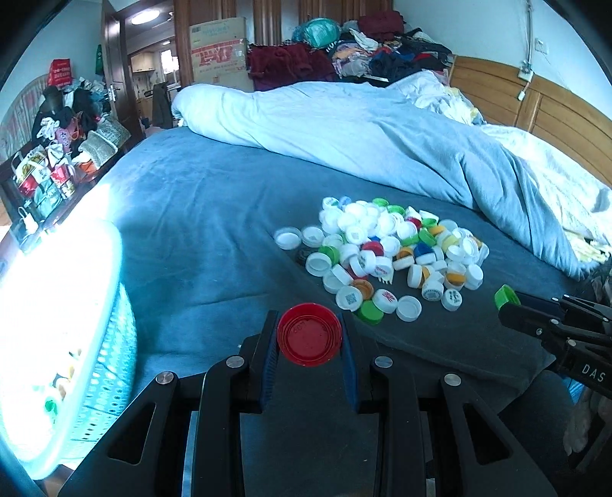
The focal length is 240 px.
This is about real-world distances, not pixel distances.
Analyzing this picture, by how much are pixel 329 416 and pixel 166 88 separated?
4457mm

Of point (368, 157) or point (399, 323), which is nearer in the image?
point (399, 323)

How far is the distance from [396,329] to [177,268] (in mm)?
304

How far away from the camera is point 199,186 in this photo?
0.49m

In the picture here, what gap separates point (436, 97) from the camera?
0.81 meters

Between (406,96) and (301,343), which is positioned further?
(406,96)

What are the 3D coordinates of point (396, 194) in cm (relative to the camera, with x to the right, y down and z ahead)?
(19.8, -14.1, 47.2)

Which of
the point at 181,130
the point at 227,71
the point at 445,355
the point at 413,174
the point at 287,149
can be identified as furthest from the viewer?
the point at 227,71

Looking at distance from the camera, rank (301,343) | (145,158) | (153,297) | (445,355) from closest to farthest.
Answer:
1. (301,343)
2. (445,355)
3. (153,297)
4. (145,158)

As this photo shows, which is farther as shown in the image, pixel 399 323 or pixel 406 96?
pixel 406 96

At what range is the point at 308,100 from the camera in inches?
33.61

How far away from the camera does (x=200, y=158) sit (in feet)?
2.01

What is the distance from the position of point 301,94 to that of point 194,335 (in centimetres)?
108.1

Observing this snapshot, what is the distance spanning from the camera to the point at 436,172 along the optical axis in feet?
1.43

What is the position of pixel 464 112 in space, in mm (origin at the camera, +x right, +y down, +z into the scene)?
(676, -620, 682)

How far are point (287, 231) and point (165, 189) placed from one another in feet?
1.22

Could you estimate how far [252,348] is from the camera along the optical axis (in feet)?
0.29

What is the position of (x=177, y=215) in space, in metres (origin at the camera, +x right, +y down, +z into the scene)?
(-0.250, -0.084, 0.407)

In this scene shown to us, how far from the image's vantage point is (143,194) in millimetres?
481

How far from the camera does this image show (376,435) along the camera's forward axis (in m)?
0.17

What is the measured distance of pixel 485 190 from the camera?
364 mm

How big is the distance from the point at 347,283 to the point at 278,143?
486 millimetres

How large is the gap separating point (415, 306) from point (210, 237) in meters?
0.32
